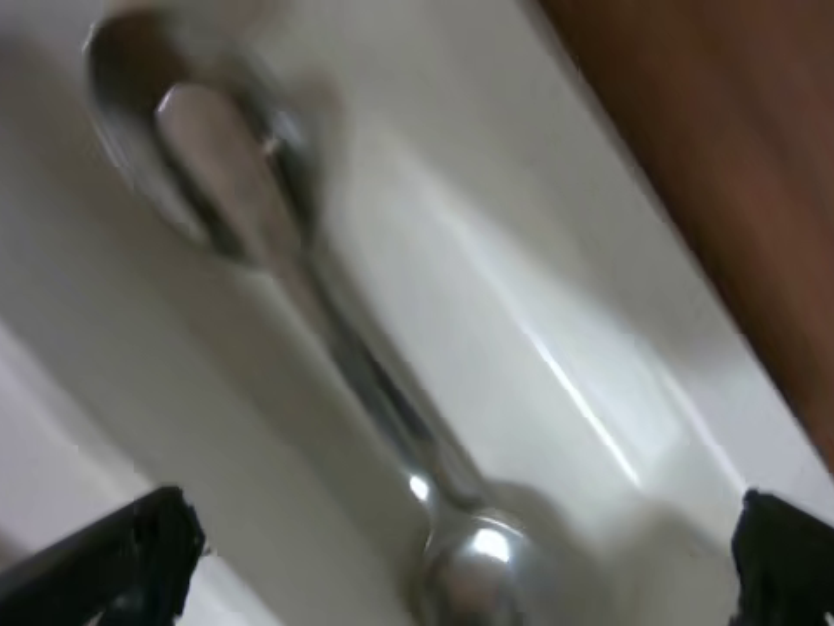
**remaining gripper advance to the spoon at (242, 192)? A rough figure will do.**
3 inches.

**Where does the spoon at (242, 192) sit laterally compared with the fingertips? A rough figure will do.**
Should be 2 inches to the left.

